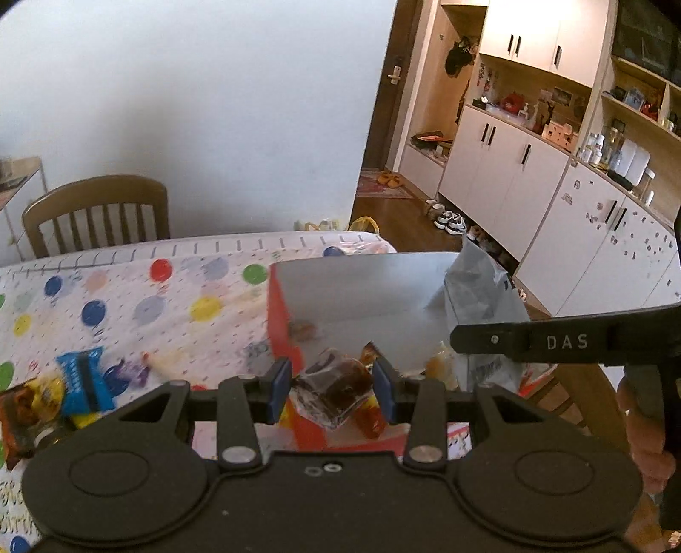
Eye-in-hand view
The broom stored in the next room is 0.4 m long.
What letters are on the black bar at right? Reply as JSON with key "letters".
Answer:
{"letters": "DAS"}
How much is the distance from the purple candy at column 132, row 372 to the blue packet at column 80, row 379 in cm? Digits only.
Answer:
6.6
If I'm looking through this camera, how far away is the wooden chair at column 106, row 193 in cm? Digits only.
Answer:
60.9
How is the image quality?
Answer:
Slightly soft and grainy
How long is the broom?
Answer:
The broom is 0.4 m long.
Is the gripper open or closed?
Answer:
Open, jaws apart
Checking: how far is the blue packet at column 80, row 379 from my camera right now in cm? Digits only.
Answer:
25.0
